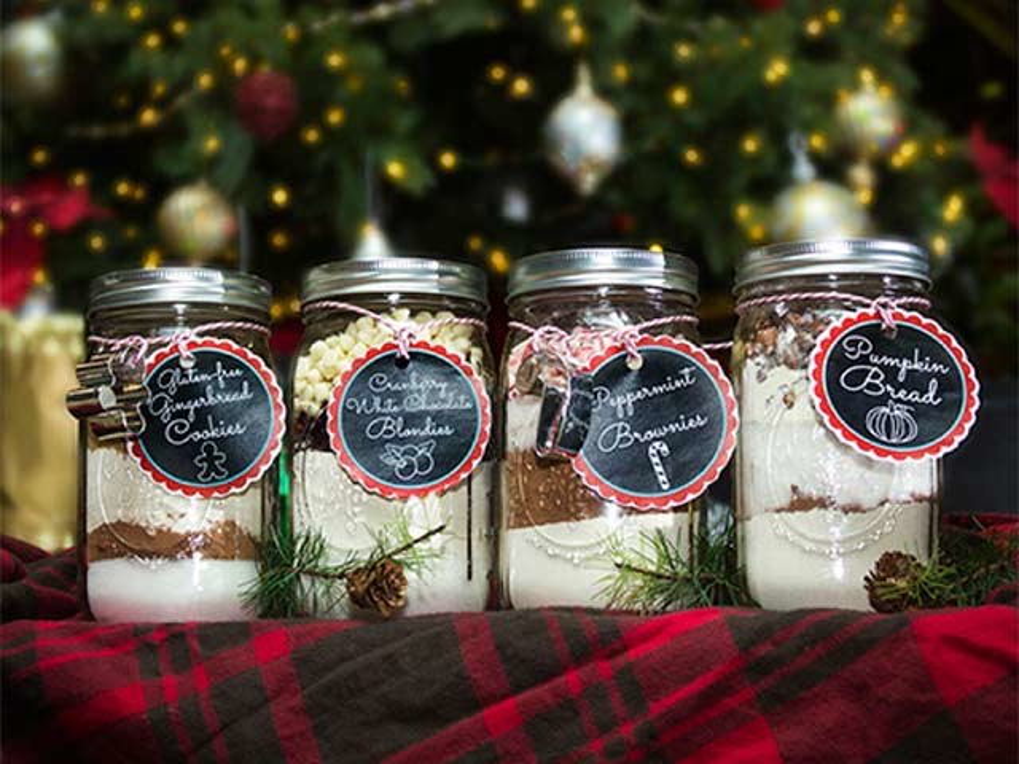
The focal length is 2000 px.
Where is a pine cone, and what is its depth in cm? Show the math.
Position in the image: (892, 581)
Opposite edges: (878, 611), (905, 553)
Apparent size = √((905 − 878)² + (611 − 553)²) = 64 px
Physical size ≈ 2.9 cm
Distance from the camera = focal length × physical size / apparent size = 2000 × 2.9 / 64 = 90.6 cm
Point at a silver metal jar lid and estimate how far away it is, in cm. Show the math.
Position in the image: (833, 260)
Opposite edges: (736, 265), (927, 257)
Apparent size = √((927 − 736)² + (265 − 257)²) = 191 px
Physical size ≈ 8.8 cm
Distance from the camera = focal length × physical size / apparent size = 2000 × 8.8 / 191 = 92.1 cm
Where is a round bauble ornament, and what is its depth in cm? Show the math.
Position in the image: (583, 136)
Opposite edges: (581, 66), (585, 194)
Apparent size = √((585 − 581)² + (194 − 66)²) = 128 px
Physical size ≈ 11.7 cm
Distance from the camera = focal length × physical size / apparent size = 2000 × 11.7 / 128 = 182.8 cm
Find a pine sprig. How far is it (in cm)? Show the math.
Position in the image: (324, 578)
Opposite edges: (244, 591), (445, 529)
Apparent size = √((445 − 244)² + (591 − 529)²) = 210 px
Physical size ≈ 9.9 cm
Distance from the camera = focal length × physical size / apparent size = 2000 × 9.9 / 210 = 94.3 cm
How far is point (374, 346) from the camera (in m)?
0.94
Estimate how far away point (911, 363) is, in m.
0.91
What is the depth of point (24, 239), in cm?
201.2
